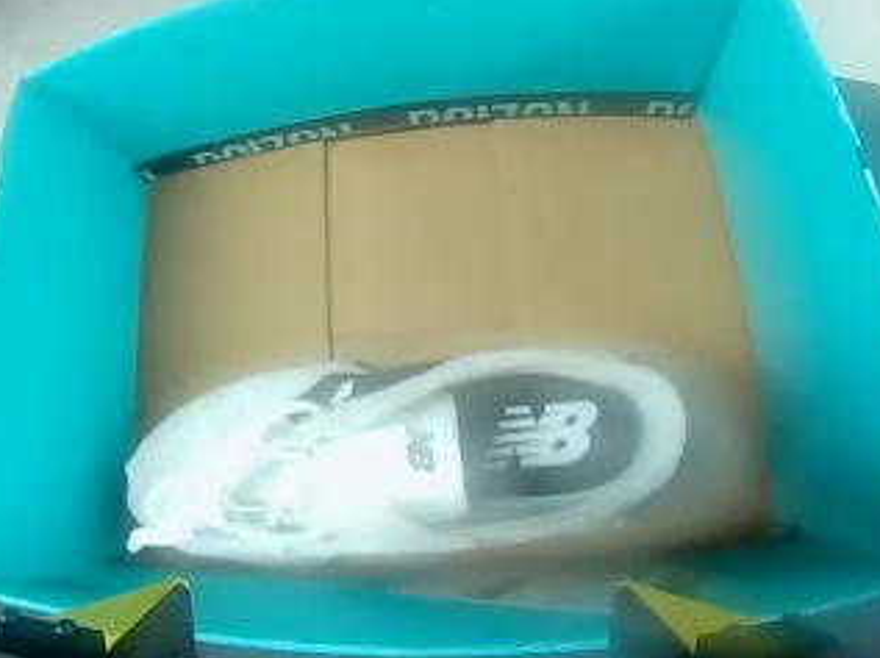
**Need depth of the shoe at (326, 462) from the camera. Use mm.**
244 millimeters.

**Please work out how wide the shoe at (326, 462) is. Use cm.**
7.7 centimeters.

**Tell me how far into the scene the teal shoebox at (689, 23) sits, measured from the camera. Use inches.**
9.7 inches.

